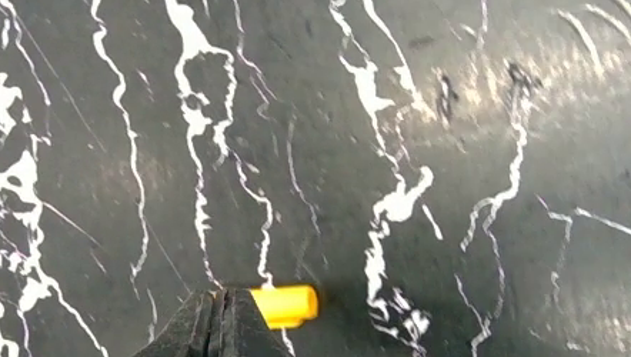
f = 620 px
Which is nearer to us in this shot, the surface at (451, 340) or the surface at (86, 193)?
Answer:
the surface at (451, 340)
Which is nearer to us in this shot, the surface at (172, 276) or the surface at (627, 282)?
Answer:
the surface at (627, 282)
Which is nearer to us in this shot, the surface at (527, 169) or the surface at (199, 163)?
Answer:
the surface at (527, 169)
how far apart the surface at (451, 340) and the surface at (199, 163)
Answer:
10.9 cm
